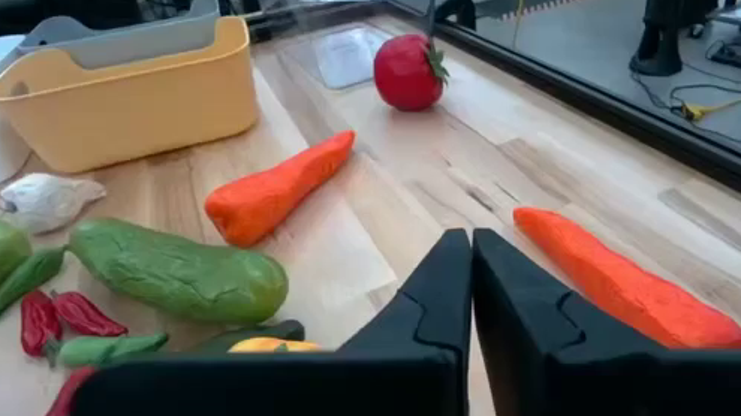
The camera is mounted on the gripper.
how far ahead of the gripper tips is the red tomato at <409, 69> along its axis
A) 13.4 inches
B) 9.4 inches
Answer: A
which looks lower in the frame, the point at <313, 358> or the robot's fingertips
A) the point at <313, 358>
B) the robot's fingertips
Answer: A
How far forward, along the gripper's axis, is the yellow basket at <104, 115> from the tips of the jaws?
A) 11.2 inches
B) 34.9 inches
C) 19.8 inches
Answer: A
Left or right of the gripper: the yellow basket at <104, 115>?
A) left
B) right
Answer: A
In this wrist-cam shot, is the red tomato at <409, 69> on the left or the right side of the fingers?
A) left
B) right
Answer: A
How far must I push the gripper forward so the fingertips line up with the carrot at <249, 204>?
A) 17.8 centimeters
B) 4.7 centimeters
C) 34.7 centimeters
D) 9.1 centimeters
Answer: A
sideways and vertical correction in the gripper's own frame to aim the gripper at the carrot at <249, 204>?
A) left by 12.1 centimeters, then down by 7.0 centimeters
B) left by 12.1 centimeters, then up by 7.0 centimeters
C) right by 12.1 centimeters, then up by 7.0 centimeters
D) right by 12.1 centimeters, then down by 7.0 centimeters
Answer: A
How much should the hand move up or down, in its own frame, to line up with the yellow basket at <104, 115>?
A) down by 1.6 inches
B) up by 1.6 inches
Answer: A
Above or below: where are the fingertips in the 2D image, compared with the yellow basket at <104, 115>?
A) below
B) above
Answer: A
